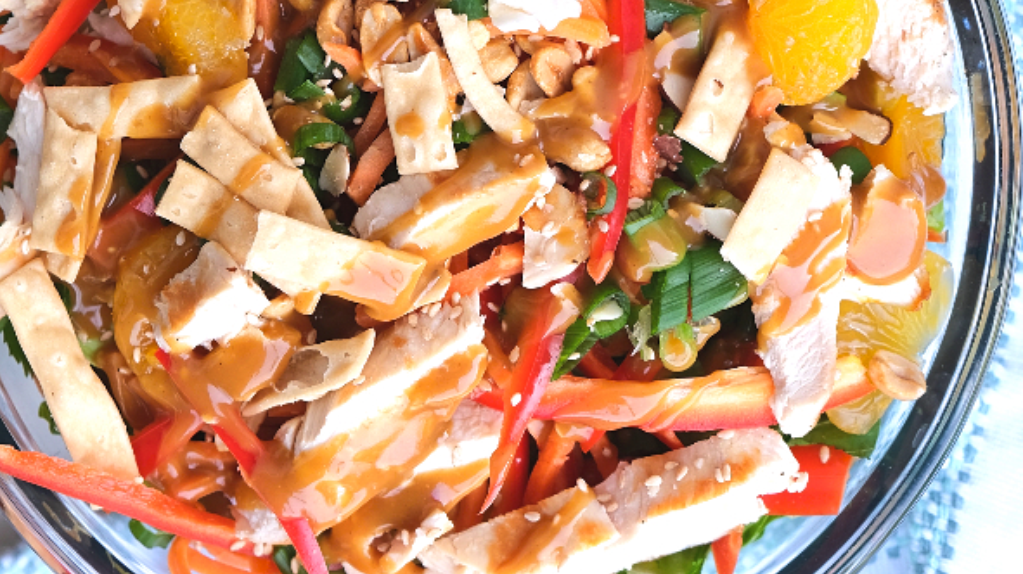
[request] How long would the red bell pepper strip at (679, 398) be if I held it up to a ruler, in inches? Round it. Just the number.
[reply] 3
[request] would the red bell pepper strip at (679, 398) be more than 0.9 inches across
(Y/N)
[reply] N
